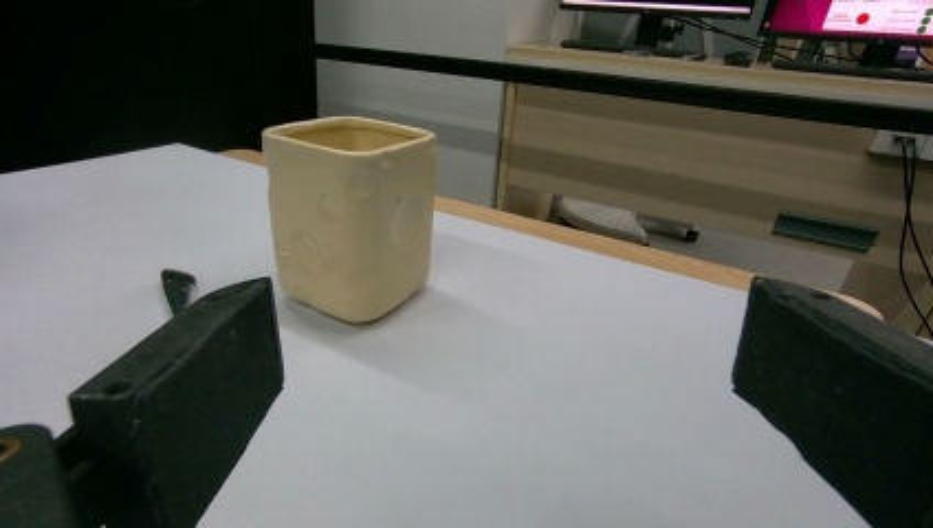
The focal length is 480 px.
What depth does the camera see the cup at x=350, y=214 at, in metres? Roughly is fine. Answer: About 0.25 m
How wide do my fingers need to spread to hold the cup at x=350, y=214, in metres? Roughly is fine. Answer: About 0.10 m
